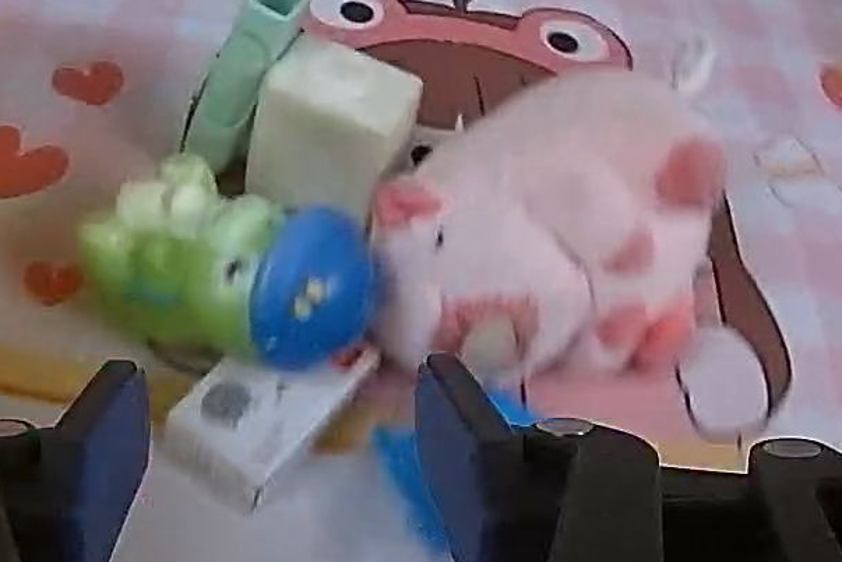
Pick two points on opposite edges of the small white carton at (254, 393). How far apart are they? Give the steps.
Real span: about 3.2 cm
Endpoints: (221, 362), (313, 448)
Span in pixels = sqrt((313 - 221)^2 + (448 - 362)^2) = 126 px
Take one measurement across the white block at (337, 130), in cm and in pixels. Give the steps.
Real span: about 4.5 cm
Endpoints: (257, 107), (408, 151)
Span in pixels = sqrt((408 - 257)^2 + (151 - 107)^2) = 157 px
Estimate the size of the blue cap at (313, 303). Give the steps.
Real span: about 3.8 cm
Endpoints: (313, 207), (313, 364)
Span in pixels = 364 - 207 = 157 px
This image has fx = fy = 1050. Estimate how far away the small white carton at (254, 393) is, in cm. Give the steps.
Depth = focal length * real span / span in pixels = 1050 * 3.2 / 126 = 26.7 cm
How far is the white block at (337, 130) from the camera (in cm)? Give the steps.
Depth = focal length * real span / span in pixels = 1050 * 4.5 / 157 = 30.1 cm
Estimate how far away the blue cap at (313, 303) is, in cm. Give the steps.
Depth = focal length * real span / span in pixels = 1050 * 3.8 / 157 = 25.4 cm
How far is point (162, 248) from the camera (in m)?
0.260
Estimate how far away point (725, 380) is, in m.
0.302
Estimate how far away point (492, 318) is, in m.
0.261
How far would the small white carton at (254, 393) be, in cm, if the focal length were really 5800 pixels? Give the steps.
Depth = focal length * real span / span in pixels = 5800 * 3.2 / 126 = 147.3 cm
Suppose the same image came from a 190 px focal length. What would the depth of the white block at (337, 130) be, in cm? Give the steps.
Depth = focal length * real span / span in pixels = 190 * 4.5 / 157 = 5.4 cm
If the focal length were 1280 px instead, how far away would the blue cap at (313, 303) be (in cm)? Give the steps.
Depth = focal length * real span / span in pixels = 1280 * 3.8 / 157 = 31.0 cm
